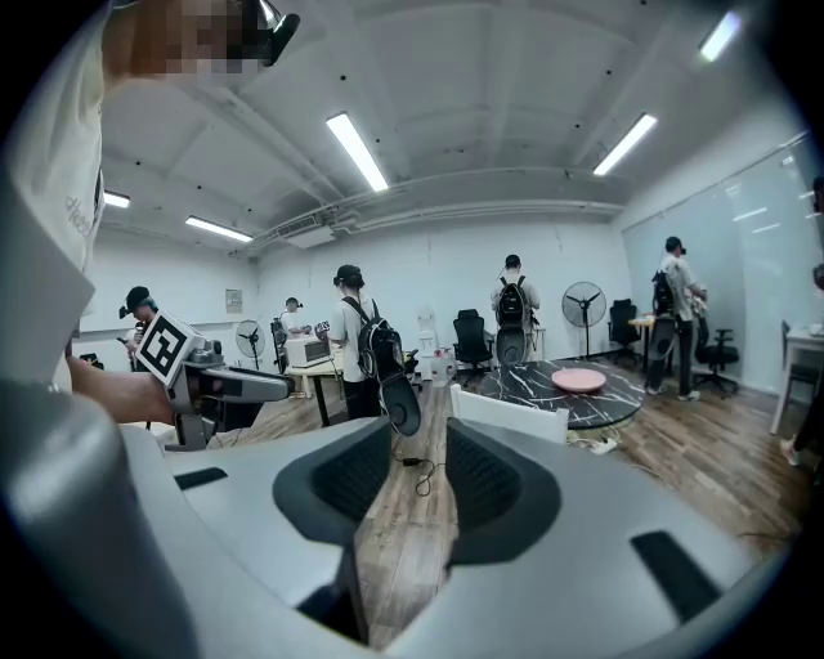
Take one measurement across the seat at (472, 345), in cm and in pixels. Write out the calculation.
True span ≈ 101.6 cm
Edges: (469, 311), (476, 373)
Span in pixels = √((476 − 469)² + (373 − 311)²) = 62 px
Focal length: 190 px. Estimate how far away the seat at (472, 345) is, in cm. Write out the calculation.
Depth = focal length × true span / span in pixels = 190 × 101.6 / 62 = 311.4 cm
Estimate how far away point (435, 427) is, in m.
1.78
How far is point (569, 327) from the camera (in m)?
2.94
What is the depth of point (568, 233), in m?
2.85
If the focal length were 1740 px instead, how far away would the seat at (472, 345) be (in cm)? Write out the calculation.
Depth = focal length × true span / span in pixels = 1740 × 101.6 / 62 = 2851.4 cm
